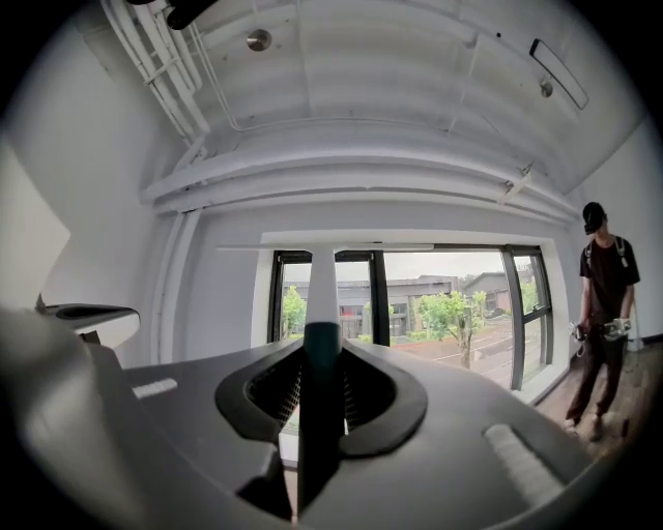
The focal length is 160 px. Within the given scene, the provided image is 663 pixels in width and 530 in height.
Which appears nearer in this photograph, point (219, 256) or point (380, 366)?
point (380, 366)

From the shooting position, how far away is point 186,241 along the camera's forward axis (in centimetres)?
101.6

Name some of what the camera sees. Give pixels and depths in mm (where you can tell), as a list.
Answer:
- white blade [326, 247]
- dark handle [321, 362]: 84 mm

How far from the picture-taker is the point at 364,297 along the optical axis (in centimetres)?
135.7

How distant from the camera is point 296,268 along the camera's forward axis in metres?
1.479

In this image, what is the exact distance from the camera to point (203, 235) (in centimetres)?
121.8

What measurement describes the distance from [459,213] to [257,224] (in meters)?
1.694

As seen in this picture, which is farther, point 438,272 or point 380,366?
point 438,272

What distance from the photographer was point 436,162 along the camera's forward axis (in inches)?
29.13

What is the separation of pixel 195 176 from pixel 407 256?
1833 millimetres

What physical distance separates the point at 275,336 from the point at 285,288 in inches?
17.45

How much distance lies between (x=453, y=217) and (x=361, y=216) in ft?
2.597

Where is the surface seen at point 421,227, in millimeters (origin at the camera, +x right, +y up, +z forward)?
(716, 258, 1067)

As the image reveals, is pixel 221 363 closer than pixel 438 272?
Yes

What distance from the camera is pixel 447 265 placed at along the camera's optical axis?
1.346 metres

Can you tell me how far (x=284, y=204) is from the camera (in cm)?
120.1

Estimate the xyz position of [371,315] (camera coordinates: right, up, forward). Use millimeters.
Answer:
(390, -470, 1294)

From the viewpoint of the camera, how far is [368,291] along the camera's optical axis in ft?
4.479
